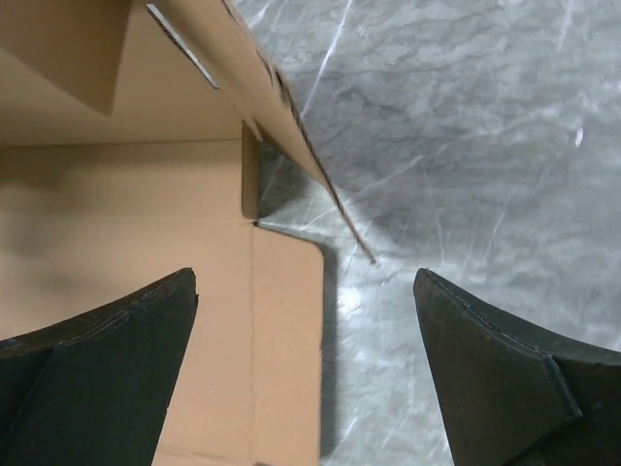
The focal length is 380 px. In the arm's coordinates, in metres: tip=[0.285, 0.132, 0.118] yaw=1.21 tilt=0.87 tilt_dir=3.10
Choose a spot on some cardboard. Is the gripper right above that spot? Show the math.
Cardboard: at (139, 107)
Where the gripper would land: (369, 249)
Gap right in the image ≈ -0.128 m
Gap up in the image ≈ 0.089 m
Image right, in the arm's axes = (cos(yaw), sin(yaw)) = (cos(1.21), sin(1.21)) = (0.353, 0.936)
Image up, in the arm's axes = (-sin(yaw), cos(yaw)) = (-0.936, 0.353)
Move = gap right × image right + gap up × image up = -0.128 × (0.353, 0.936) + 0.089 × (-0.936, 0.353) = (-0.128, -0.088) m
New position = tip + move = (0.285, 0.132) + (-0.128, -0.088) = (0.157, 0.044) m
Distance to move = √((-0.128)² + (-0.088)²) = 0.155 m
Lined up (within 0.02 m)? 0.155 ≥ 0.02, so no
